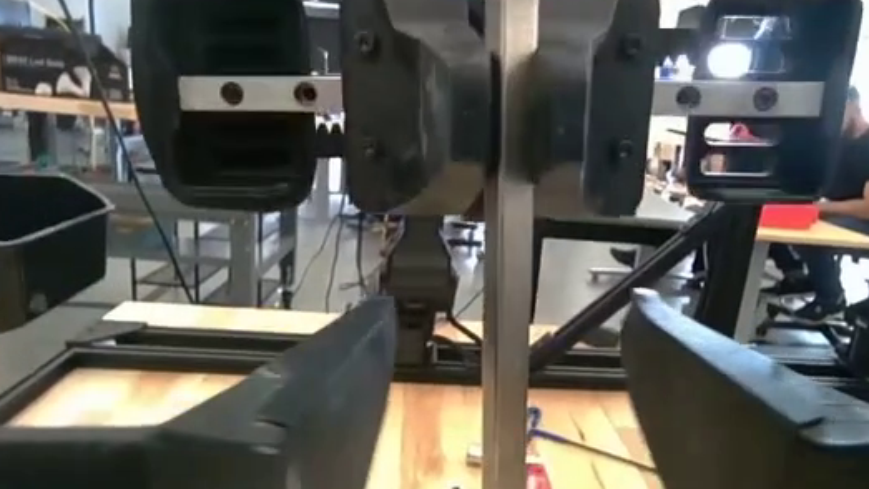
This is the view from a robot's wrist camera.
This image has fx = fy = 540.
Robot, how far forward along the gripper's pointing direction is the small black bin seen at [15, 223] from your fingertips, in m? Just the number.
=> 0.169
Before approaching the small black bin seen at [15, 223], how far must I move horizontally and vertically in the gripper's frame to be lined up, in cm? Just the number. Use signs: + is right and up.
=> [-24.9, -4.0]
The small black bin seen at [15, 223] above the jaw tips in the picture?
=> yes
